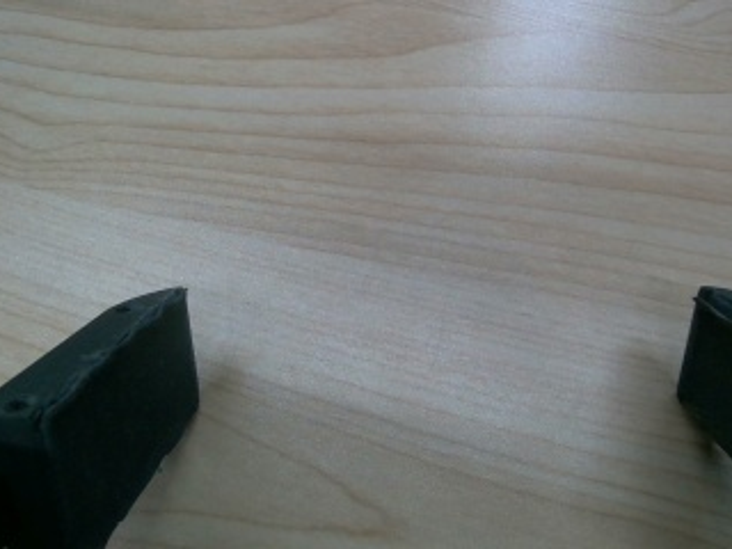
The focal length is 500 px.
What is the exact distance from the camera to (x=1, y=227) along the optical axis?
120 millimetres

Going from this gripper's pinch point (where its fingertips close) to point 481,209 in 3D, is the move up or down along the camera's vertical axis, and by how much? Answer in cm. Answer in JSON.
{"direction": "up", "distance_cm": 2.2}

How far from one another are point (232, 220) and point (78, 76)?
2.71 inches

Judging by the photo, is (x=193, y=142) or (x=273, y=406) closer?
(x=273, y=406)

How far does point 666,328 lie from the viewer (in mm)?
99

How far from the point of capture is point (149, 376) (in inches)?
2.87

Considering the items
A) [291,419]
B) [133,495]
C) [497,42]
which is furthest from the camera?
[497,42]

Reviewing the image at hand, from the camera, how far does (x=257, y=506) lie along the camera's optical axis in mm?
89

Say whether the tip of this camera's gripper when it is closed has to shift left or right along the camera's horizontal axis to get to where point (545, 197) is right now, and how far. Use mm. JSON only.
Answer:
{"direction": "right", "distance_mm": 27}

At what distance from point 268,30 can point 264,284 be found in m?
0.082

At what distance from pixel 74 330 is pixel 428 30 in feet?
0.392

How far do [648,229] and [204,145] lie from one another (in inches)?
4.29

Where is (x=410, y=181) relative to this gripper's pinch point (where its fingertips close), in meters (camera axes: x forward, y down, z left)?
(0.007, -0.029, 0.005)

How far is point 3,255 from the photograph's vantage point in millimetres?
116

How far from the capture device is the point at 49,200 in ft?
0.402

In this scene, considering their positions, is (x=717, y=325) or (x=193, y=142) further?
(x=193, y=142)

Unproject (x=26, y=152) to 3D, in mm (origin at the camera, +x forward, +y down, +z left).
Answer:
(130, -31, 85)

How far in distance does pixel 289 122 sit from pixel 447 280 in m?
0.060

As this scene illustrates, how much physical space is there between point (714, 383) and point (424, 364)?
0.162ft

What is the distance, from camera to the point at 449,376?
0.320 feet

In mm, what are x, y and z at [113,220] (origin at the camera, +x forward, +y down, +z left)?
(119, -12, 58)

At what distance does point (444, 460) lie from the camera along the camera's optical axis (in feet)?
0.297

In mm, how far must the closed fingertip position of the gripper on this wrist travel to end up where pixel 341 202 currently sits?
32

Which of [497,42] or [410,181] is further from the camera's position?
[497,42]

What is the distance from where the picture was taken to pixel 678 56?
5.28 inches

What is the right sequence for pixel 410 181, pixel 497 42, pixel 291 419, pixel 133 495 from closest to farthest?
pixel 133 495, pixel 291 419, pixel 410 181, pixel 497 42

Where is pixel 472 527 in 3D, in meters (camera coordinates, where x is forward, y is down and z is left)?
(0.085, 0.044, -0.019)
